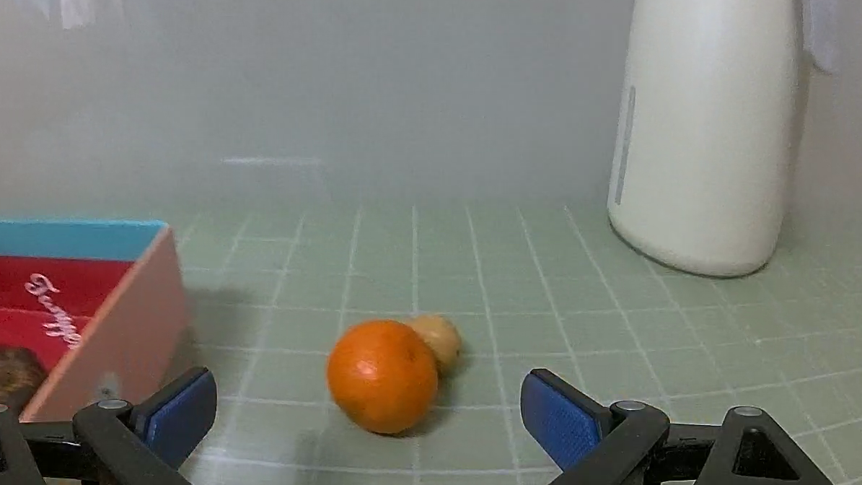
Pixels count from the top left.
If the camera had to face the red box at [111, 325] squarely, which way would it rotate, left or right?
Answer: Left.
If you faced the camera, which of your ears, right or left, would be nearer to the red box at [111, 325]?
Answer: Right.
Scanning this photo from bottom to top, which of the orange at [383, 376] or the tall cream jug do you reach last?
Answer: The tall cream jug.
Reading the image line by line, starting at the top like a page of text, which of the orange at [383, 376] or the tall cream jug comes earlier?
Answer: The tall cream jug.
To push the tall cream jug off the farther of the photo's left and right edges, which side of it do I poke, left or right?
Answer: Right.
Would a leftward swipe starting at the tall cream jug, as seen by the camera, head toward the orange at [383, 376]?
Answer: Yes.
